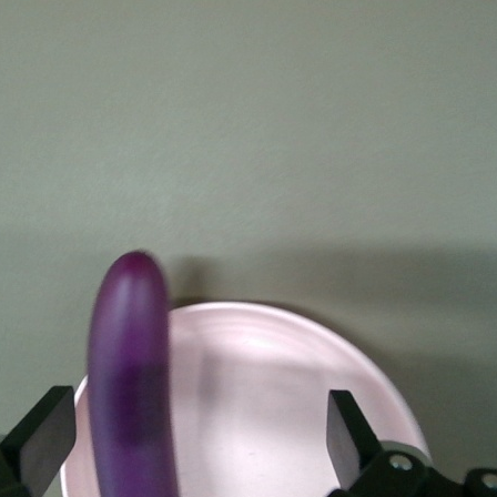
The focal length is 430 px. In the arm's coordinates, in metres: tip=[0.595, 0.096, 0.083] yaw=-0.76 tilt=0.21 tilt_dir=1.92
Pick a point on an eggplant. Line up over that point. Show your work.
Eggplant: at (133, 381)
Going straight down, the gripper lands at: (237, 362)
Offset right in the image ≈ -0.036 m
Offset up in the image ≈ 0.006 m, after correcting for the viewing angle (in raw pixels, the point is below the landing spot)
Image right, in the arm's axes = (cos(yaw), sin(yaw)) = (cos(-0.76), sin(-0.76)) = (0.725, -0.689)
Image up, in the arm's axes = (-sin(yaw), cos(yaw)) = (0.689, 0.725)
Move = offset right × image right + offset up × image up = -0.036 × (0.725, -0.689) + 0.006 × (0.689, 0.725) = (-0.022, 0.029) m
Goal = tip + move = (0.595, 0.096) + (-0.022, 0.029) = (0.573, 0.125) m
Distance to move = √((-0.022)² + 0.029²) = 0.036 m
Lined up already (within 0.02 m)? 0.036 ≥ 0.02, so no
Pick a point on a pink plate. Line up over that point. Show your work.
Pink plate: at (259, 392)
Going straight down, the gripper lands at: (237, 362)
Offset right in the image ≈ 0.012 m
Offset up in the image ≈ -0.017 m
Image right, in the arm's axes = (cos(yaw), sin(yaw)) = (cos(-0.76), sin(-0.76)) = (0.725, -0.689)
Image up, in the arm's axes = (-sin(yaw), cos(yaw)) = (0.689, 0.725)
Move = offset right × image right + offset up × image up = 0.012 × (0.725, -0.689) + (-0.017) × (0.689, 0.725) = (-0.003, -0.021) m
Goal = tip + move = (0.595, 0.096) + (-0.003, -0.021) = (0.592, 0.075) m
Distance to move = √((-0.003)² + (-0.021)²) = 0.021 m
Lined up already (within 0.02 m)? 0.021 ≥ 0.02, so no
